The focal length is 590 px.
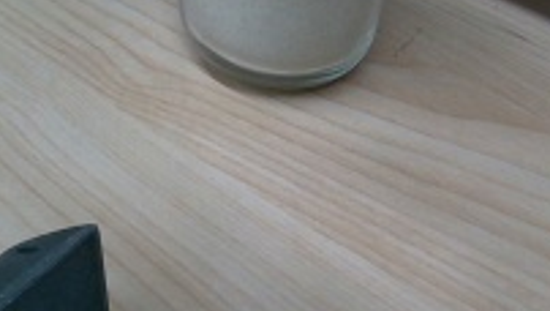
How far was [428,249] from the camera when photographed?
16.1cm

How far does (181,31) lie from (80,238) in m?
0.15

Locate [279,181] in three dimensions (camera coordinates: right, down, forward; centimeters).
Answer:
(0.2, 0.8, 17.5)

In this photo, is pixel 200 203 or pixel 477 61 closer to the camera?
pixel 200 203

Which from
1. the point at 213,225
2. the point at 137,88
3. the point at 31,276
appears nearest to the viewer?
the point at 31,276

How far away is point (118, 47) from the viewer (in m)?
0.21

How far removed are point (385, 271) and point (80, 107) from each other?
106 millimetres

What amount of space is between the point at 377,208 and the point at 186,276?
0.06 meters

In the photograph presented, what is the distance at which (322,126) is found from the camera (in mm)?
194

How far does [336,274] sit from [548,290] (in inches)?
2.33

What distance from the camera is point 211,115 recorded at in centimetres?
19.3

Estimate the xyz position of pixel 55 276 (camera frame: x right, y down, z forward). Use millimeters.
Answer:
(-29, 16, 81)

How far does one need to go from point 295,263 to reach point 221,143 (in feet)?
0.16

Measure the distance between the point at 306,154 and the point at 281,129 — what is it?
1.3cm

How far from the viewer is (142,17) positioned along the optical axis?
22.7 centimetres

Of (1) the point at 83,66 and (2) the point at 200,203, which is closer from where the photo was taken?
(2) the point at 200,203

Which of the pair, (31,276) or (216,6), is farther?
(216,6)

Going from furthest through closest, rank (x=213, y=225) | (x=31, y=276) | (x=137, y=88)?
(x=137, y=88) → (x=213, y=225) → (x=31, y=276)

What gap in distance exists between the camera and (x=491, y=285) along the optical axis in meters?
0.15

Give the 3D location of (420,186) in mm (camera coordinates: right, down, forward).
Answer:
(45, 10, 178)

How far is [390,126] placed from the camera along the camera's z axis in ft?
0.65

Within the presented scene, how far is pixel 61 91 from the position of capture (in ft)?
0.64

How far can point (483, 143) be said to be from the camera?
19.5 cm
